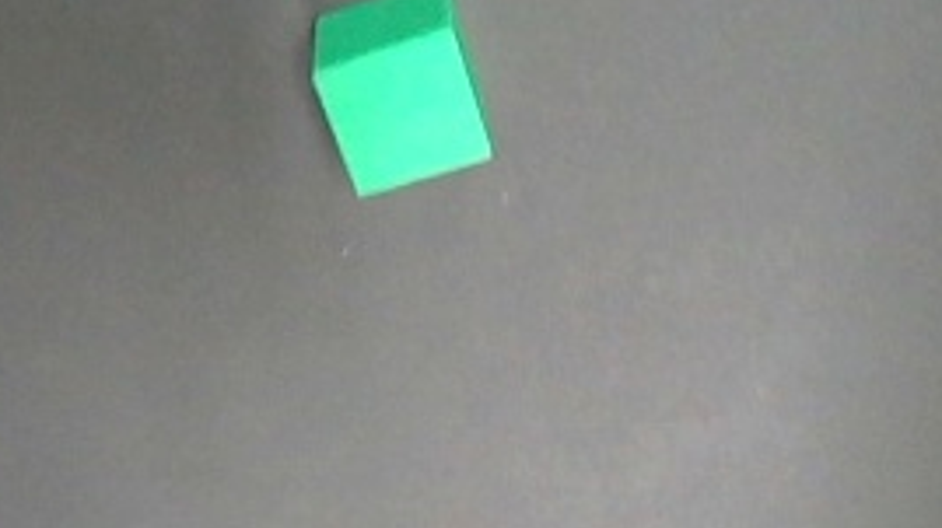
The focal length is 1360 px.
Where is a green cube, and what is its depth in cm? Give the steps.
Pixel: (397, 82)
Endpoints: (371, 0), (423, 175)
Size in the image = √((423 − 371)² + (175 − 0)²) = 183 px
Actual size ≈ 4.5 cm
Distance = focal length × actual size ÷ size in the image = 1360 × 4.5 ÷ 183 = 33.4 cm
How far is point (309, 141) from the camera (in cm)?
37.1
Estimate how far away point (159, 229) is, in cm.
39.1
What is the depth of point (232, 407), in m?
0.430
